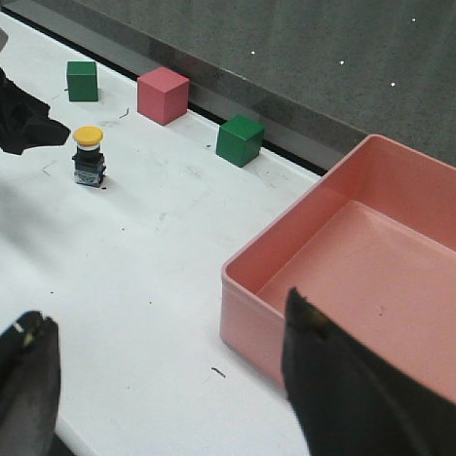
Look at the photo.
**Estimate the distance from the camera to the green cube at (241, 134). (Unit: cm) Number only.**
67.1

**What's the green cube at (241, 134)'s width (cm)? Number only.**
6.7

